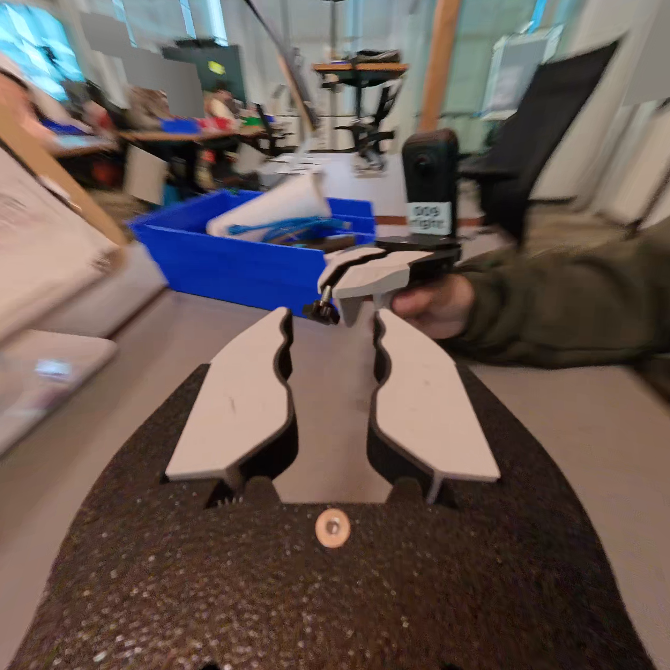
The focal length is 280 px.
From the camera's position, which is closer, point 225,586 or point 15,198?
point 225,586

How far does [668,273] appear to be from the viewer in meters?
0.277

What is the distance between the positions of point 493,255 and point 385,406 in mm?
296

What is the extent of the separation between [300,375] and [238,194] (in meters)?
0.398

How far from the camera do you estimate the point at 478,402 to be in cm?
7.8

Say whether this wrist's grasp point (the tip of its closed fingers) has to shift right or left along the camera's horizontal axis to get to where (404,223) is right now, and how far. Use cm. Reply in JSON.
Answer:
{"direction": "right", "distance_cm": 17.1}

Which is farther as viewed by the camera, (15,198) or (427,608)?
(15,198)

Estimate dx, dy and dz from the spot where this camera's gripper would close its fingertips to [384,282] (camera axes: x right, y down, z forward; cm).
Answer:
(3.3, -2.4, 4.0)

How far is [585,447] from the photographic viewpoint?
227mm

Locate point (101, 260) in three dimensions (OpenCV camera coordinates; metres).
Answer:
(-0.223, -0.071, 0.268)

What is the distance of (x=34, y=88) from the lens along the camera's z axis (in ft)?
12.073

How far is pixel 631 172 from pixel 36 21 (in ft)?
26.870

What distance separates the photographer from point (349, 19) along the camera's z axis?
4928mm

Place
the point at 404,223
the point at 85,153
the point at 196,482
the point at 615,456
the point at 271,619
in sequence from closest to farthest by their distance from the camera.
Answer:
the point at 271,619
the point at 196,482
the point at 615,456
the point at 404,223
the point at 85,153

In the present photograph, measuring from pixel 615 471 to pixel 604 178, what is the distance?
415.7 cm

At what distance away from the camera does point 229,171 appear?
0.789m

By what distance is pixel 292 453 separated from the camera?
0.252 ft

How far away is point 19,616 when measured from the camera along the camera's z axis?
15.8 cm

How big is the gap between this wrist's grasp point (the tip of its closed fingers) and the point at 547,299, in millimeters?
260

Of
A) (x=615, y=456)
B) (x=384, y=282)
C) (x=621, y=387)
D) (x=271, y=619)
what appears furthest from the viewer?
(x=621, y=387)

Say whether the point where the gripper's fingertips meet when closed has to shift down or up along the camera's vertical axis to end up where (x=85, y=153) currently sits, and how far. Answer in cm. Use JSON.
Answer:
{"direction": "up", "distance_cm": 97.5}

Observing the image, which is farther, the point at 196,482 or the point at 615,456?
the point at 615,456

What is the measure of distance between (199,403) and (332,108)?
14.787ft

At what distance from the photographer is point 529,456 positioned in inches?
2.55

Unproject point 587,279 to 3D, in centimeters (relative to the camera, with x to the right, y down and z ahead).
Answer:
(26.1, -5.8, 29.1)

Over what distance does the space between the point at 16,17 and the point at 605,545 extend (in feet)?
25.716

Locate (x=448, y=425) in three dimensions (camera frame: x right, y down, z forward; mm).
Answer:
(29, 23, 72)
